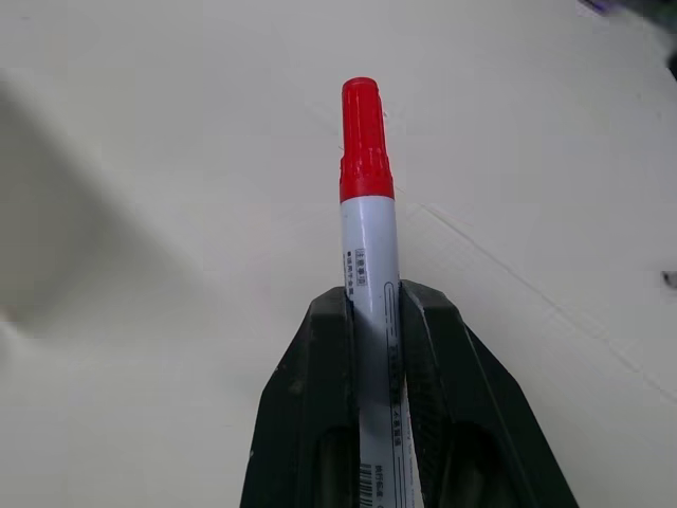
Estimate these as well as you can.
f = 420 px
**Is pixel (199, 237) more distant from the camera than 10 cm?**
yep

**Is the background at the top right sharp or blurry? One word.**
Blurry

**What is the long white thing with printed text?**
It is a marker pen.

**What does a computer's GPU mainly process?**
Graphics and parallel computations

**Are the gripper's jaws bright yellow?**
No, the gripper's jaws are black.

**Tell me if pixel (485, 238) is beyond 9 cm from the camera.**
yep

**Work out how far the red marker at (365, 211) is from the camera's viewpoint. Use cm. Just the number.**
9.4

**Depth reading at pixel (625, 358), in cm? Just the number.**
19.5

